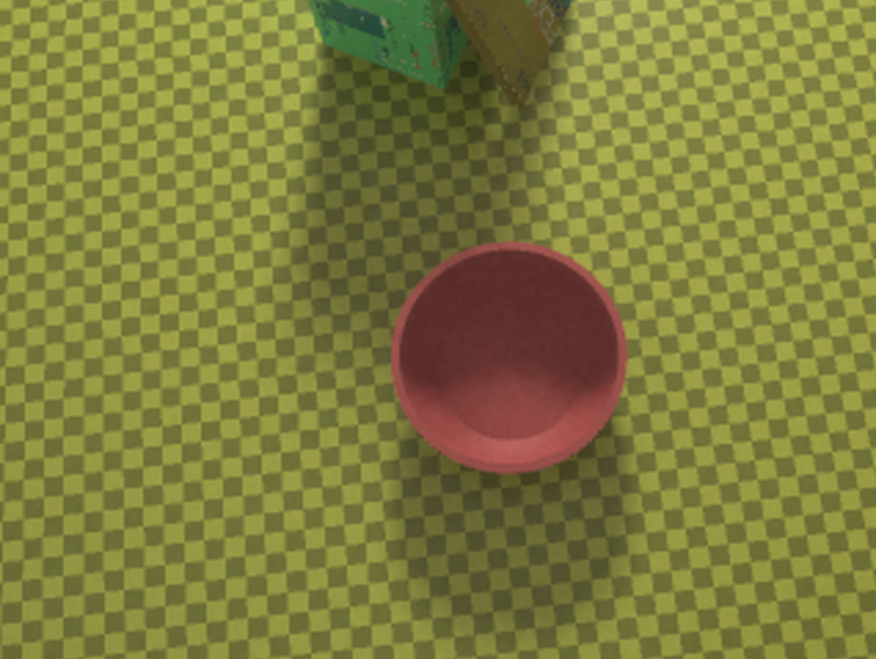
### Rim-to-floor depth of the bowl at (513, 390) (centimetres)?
3 centimetres

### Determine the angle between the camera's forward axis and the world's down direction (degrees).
16°

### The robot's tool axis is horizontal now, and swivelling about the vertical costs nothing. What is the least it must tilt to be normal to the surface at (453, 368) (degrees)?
88°

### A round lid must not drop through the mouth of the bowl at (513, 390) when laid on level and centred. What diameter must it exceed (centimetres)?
9 centimetres

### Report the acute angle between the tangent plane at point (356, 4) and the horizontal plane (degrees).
90°

